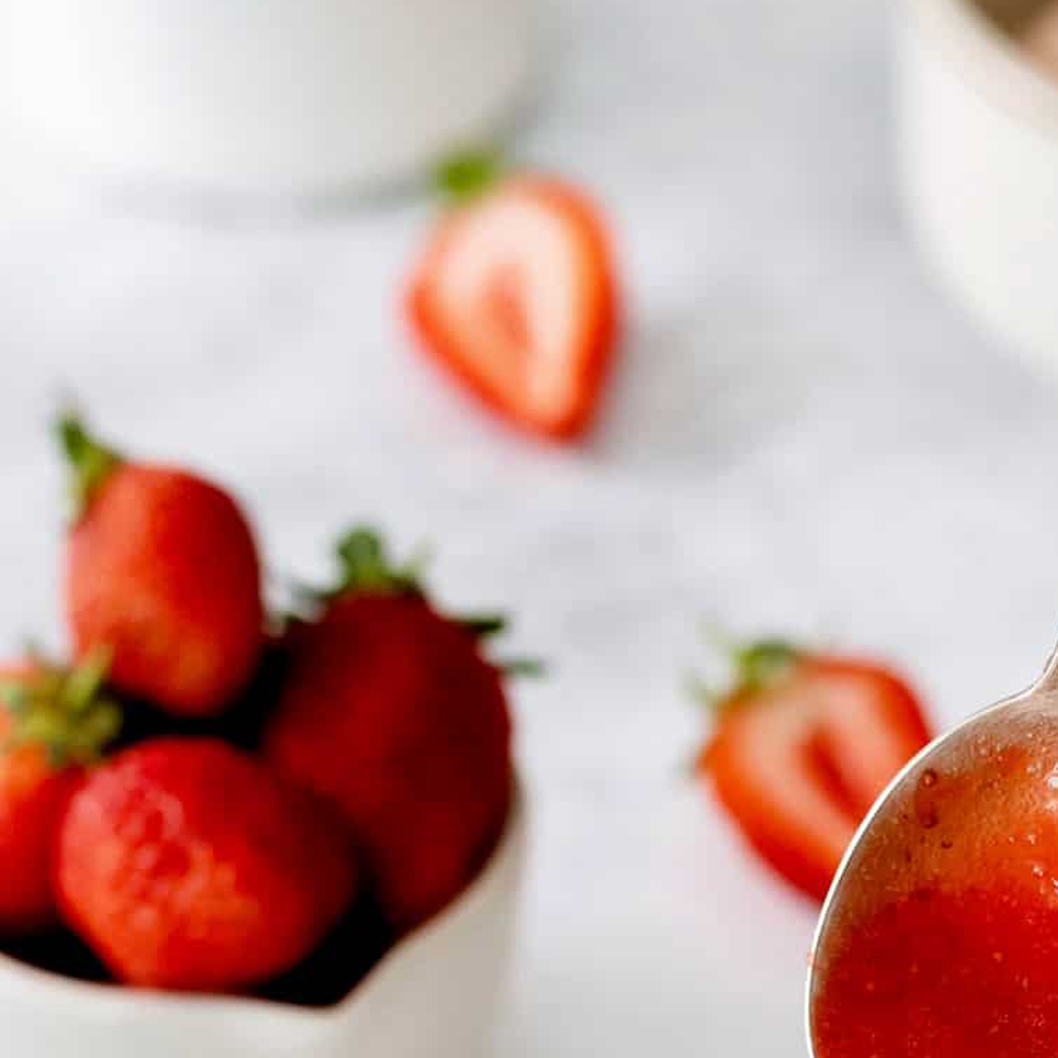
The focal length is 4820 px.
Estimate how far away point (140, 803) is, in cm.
62.8
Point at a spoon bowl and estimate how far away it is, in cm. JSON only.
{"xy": [1037, 796], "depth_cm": 54.3}
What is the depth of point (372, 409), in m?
0.858
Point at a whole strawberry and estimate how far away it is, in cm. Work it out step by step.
Location: (395, 727)
Edges: (345, 537), (443, 904)
Size in the image = sqrt((443 - 345)^2 + (904 - 537)^2) = 380 px
Real size: about 5.1 cm
Depth = focal length * real size / size in the image = 4820 * 5.1 / 380 = 64.7 cm
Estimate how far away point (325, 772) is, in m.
0.642
